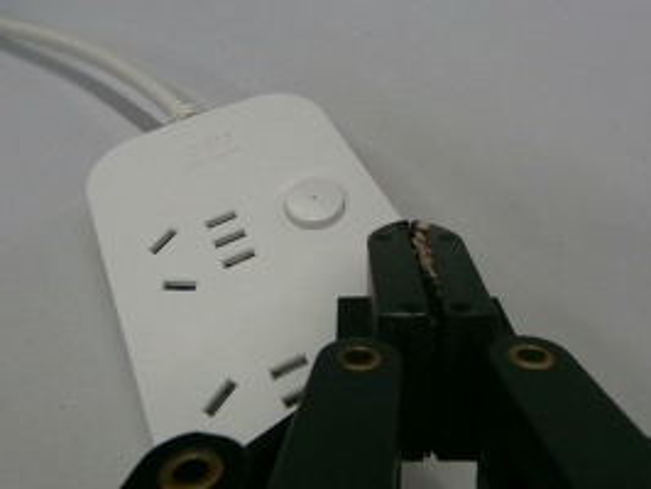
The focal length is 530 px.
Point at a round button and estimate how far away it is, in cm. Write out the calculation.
Position in the image: (316, 196)
Opposite edges: (285, 204), (343, 204)
Size in the image = 343 - 285 = 58 px
True size ≈ 1.4 cm
Distance = focal length · true size / size in the image = 530 · 1.4 / 58 = 12.8 cm
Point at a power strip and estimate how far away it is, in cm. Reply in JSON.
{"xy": [238, 199], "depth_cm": 13.3}
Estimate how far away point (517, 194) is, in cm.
17.3
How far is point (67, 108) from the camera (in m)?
0.21
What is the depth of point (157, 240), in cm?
12.5
